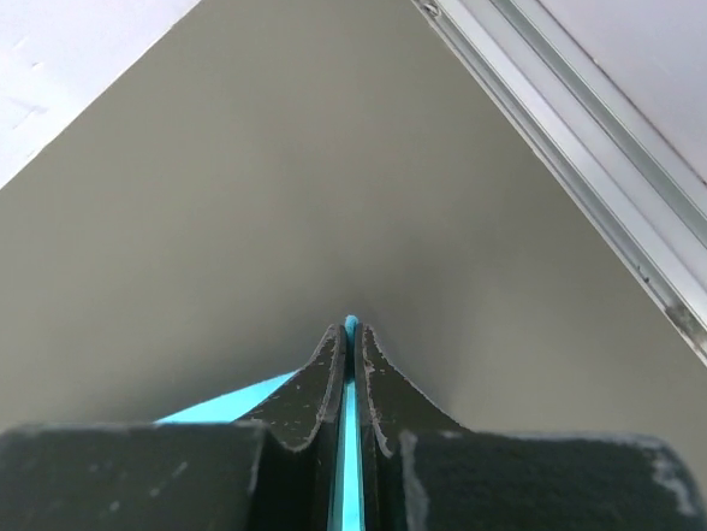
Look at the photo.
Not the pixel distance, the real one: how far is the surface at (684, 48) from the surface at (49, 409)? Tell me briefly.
I'd say 0.364 m.
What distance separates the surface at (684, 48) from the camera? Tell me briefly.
It's roughly 0.166 m from the lens.
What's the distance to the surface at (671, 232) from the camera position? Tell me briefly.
Depth: 0.195 m.
